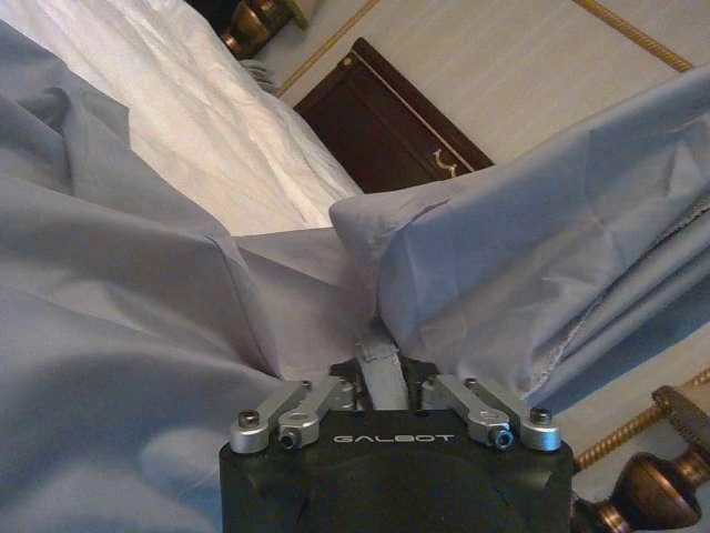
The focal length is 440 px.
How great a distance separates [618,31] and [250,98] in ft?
5.480

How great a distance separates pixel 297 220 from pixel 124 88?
347 mm

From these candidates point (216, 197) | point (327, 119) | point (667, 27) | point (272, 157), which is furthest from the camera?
point (327, 119)

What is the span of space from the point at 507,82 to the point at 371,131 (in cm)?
66.7

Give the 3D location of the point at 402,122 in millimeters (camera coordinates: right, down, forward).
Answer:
(220, -726, 2111)

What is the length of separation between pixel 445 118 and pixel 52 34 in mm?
1765

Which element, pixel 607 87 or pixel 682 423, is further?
pixel 607 87

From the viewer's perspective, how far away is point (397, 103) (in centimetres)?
213.9

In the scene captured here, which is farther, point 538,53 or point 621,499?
point 538,53

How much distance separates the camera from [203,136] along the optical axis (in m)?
0.696

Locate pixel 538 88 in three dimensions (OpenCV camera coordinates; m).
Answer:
(0.811, -0.825, 1.939)

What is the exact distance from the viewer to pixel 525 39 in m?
2.011

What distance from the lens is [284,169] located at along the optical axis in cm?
98.7

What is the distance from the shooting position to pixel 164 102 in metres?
0.641

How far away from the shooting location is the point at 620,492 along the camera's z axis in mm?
1315

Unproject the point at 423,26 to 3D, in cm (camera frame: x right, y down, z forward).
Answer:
(34.4, -127.5, 224.4)

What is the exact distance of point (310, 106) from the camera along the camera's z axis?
2.343 meters

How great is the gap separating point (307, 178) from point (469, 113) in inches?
51.92

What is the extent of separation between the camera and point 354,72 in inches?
89.90

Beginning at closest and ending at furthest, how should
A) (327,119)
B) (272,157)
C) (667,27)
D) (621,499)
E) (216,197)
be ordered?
1. (216,197)
2. (272,157)
3. (621,499)
4. (667,27)
5. (327,119)

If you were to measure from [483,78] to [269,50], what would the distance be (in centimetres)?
134.6

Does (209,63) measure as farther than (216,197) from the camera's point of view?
Yes

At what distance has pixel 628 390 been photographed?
1.581 metres
